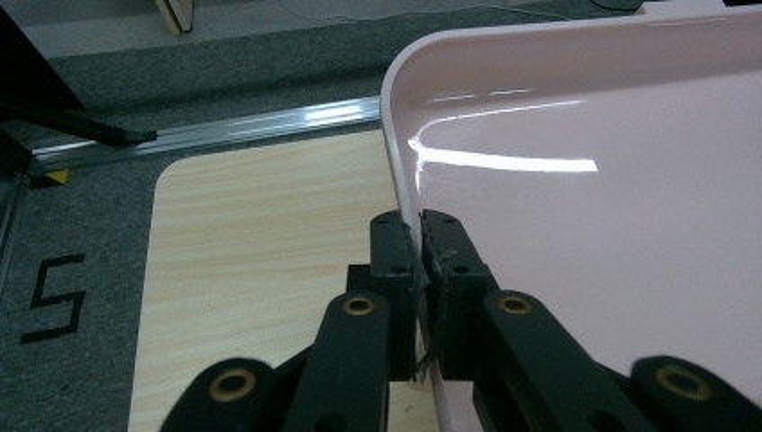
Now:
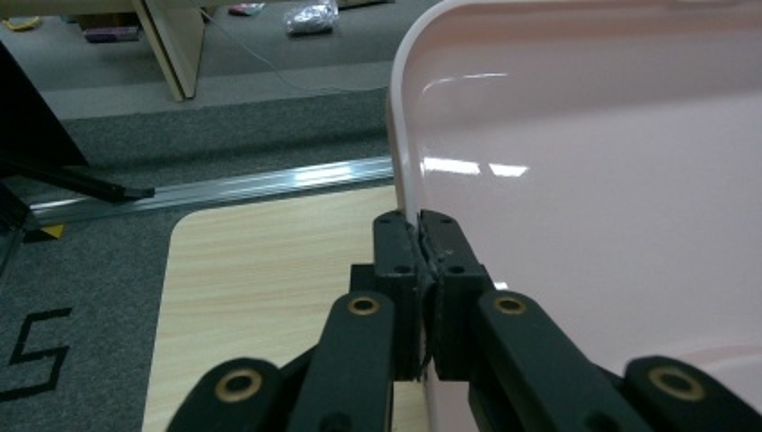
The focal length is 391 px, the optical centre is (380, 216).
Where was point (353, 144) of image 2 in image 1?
[363, 81]
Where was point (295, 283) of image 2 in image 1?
[297, 241]
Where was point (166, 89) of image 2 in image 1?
[161, 21]
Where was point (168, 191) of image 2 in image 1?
[170, 134]
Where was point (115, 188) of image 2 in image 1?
[116, 131]
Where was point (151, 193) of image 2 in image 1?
[154, 136]
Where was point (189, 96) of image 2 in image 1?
[186, 29]
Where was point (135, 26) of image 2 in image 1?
out of view
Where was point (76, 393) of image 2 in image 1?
[97, 335]
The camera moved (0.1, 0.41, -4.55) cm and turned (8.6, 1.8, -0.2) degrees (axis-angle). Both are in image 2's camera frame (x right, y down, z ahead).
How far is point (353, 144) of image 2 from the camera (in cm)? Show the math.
Same point in image 1: (363, 81)
Lens distortion: small
Without the rotation = (363, 81) rotated by (-8.6, -1.8, 0.2) degrees = (352, 144)
Parallax in x = 352 - 353 = -1 px, too small to triangulate
Depth by eye ≈ 126.7 cm
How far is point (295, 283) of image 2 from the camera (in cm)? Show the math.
Same point in image 1: (297, 241)
Lens distortion: small
Without the rotation = (297, 241) rotated by (-8.6, -1.8, 0.2) degrees = (282, 301)
Parallax in y = 301 - 283 = 18 px
Pixels from centre = 301 - 216 = 85 px
Depth = (focal length × move down - pixels from centre × move ahead) / parallax = (391 × 0.41 - 85 × (-4.55)) / 18 = (160.31 - (-386.75)) / 18 = 547.06 / 18 = 30.4 cm
